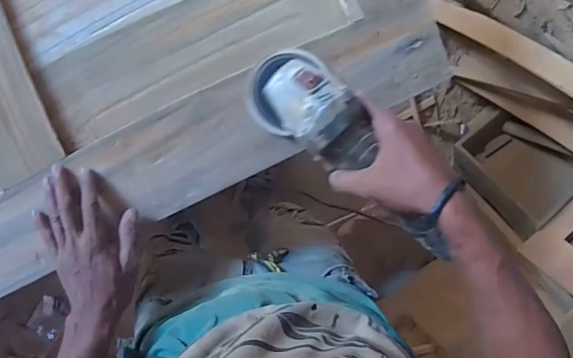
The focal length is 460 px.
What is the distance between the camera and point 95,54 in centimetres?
47.2

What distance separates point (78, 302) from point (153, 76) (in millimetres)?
266

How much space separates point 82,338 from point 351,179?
31.5 centimetres

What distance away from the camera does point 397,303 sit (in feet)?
5.16

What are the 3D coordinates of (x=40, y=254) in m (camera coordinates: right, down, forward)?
(-0.295, 0.094, 0.486)

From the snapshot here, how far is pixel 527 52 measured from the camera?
4.053 ft

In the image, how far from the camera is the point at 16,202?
462 millimetres

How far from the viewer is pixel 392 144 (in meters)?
0.42

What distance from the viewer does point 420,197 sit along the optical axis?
15.66 inches

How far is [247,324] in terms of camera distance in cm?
40.0

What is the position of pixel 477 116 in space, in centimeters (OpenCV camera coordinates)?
(73.5, -23.3, 163.6)

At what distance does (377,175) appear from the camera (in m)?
0.42

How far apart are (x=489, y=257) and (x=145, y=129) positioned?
1.242 feet

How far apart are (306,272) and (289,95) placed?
268 millimetres

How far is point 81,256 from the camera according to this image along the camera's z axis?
0.44 m

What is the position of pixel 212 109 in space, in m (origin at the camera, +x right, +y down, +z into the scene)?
(-0.084, -0.078, 0.506)
